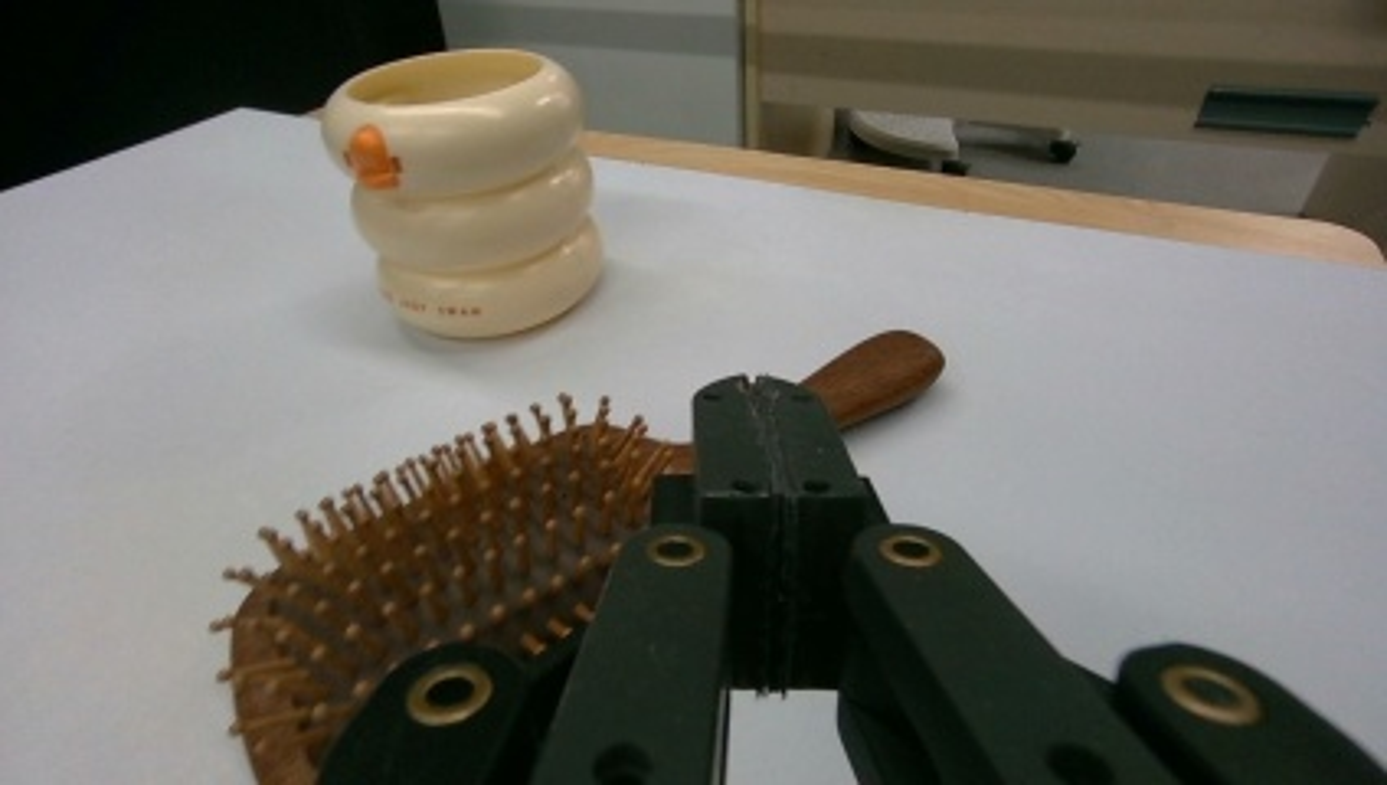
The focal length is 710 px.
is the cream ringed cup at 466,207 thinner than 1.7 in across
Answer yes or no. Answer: no
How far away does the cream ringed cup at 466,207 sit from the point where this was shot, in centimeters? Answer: around 27.1 cm
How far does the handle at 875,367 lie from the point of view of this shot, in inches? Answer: around 9.9 in
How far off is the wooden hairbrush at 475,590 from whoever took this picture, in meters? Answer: around 0.123 m
